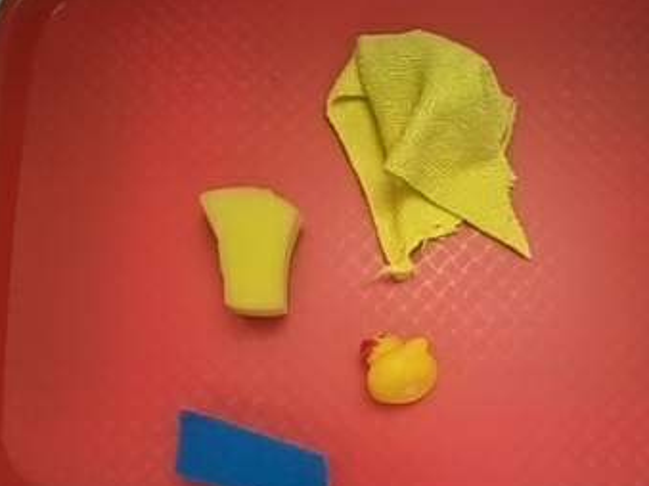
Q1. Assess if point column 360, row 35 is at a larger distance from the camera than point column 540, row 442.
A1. yes

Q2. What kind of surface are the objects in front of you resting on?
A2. They are resting on a red tray.

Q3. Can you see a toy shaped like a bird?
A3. Yes, there is a small rubber duck in view.

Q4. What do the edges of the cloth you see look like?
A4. Some of the cloth's edges look ragged and frayed.

